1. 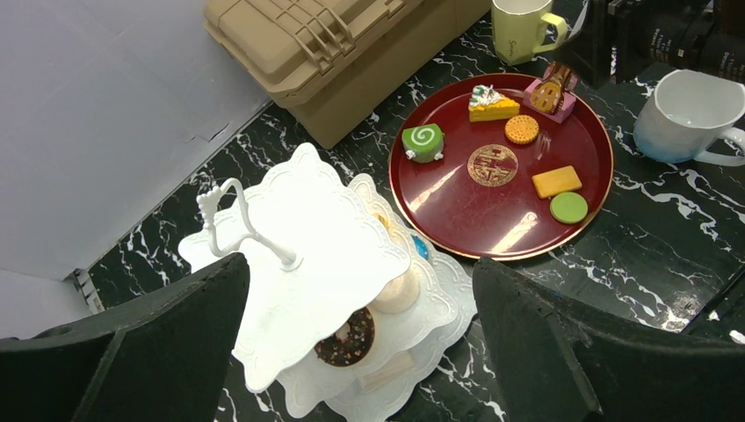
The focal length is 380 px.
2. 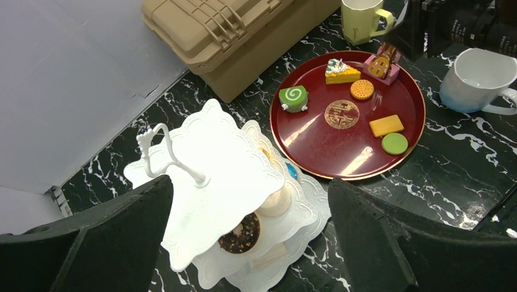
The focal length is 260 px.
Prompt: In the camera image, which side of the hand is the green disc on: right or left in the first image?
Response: right

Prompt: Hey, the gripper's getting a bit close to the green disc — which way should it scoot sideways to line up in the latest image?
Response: right

